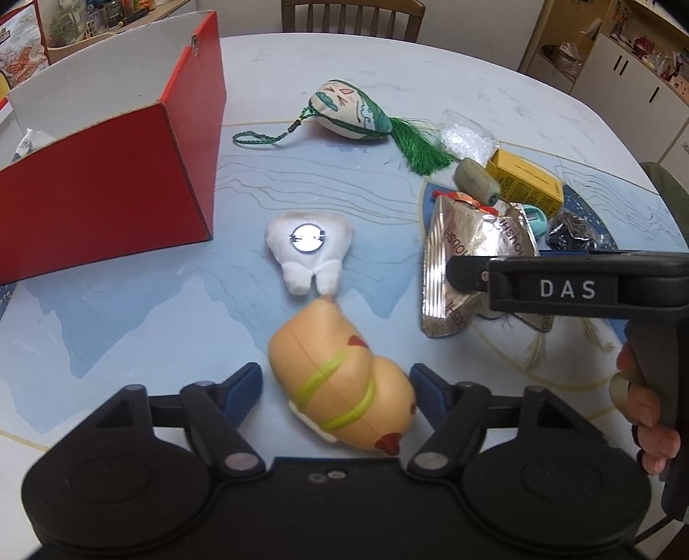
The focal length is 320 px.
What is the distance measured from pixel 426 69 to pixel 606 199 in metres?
0.30

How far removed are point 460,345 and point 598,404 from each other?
0.423ft

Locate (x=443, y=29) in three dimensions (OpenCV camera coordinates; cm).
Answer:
(37.6, -94.4, 89.2)

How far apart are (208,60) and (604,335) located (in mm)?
391

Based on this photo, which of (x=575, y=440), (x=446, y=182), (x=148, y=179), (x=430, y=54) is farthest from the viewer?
(x=430, y=54)

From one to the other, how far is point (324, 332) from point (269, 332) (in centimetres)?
6.0

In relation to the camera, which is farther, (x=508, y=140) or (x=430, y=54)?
(x=430, y=54)

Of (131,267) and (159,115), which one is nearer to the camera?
(159,115)

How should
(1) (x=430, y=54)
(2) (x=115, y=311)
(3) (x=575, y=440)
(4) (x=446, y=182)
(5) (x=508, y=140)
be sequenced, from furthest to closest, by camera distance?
1. (1) (x=430, y=54)
2. (5) (x=508, y=140)
3. (4) (x=446, y=182)
4. (2) (x=115, y=311)
5. (3) (x=575, y=440)

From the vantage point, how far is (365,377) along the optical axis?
12.2 centimetres

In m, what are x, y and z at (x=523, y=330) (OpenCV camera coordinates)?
(0.121, 0.033, 0.192)

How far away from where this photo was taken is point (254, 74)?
32.7 centimetres

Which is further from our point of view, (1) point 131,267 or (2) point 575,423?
(1) point 131,267

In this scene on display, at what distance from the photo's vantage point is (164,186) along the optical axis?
0.15 meters

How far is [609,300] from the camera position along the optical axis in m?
0.08

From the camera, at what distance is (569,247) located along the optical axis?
217 mm

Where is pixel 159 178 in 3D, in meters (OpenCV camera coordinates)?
(-0.097, -0.054, 0.143)

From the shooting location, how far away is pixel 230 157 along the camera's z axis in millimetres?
244

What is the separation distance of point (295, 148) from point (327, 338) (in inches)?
7.53

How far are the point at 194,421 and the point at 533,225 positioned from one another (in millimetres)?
254

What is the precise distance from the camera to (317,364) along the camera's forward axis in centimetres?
12.1

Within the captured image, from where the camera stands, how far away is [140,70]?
228 millimetres

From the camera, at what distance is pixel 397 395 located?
0.406ft
